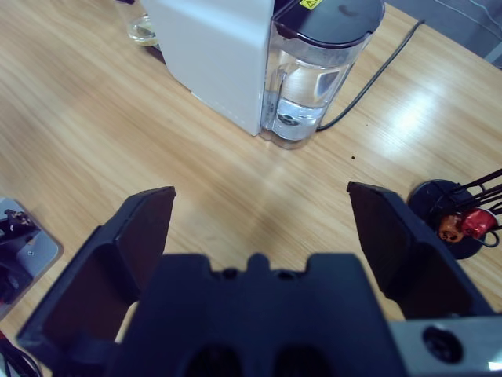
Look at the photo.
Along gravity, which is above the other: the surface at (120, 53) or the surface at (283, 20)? the surface at (283, 20)
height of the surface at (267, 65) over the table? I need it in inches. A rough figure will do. roughly 5 inches
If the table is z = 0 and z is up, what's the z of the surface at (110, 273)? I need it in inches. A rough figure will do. roughly 9 inches
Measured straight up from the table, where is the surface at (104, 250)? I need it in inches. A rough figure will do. roughly 9 inches
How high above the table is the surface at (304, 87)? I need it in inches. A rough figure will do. roughly 4 inches
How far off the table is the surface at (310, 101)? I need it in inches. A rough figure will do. roughly 4 inches
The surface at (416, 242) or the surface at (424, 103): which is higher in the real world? the surface at (416, 242)
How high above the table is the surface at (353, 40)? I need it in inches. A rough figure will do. roughly 7 inches
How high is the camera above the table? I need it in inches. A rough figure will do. roughly 12 inches
